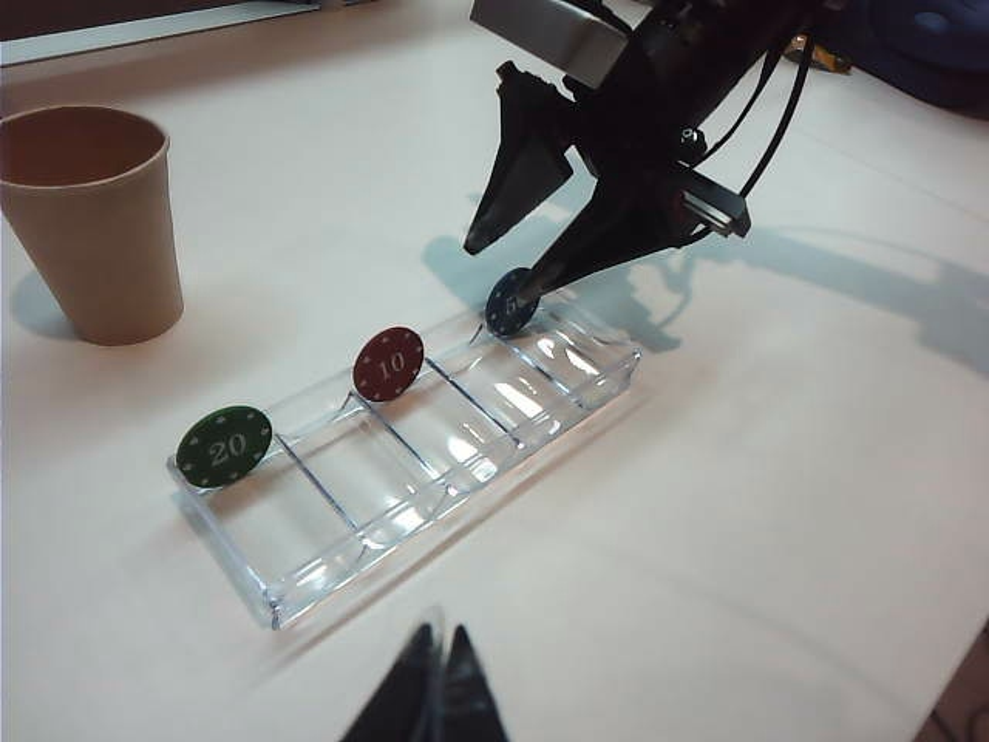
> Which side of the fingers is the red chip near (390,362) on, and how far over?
I'd say 4.6 centimetres left.
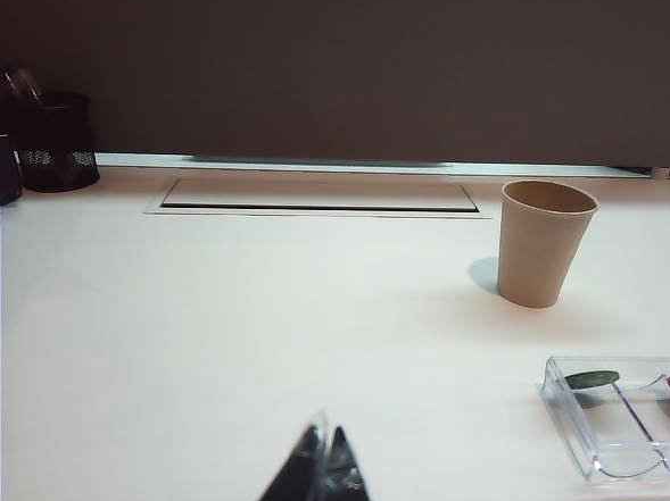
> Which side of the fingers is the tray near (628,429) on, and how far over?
I'd say 16.2 centimetres right.
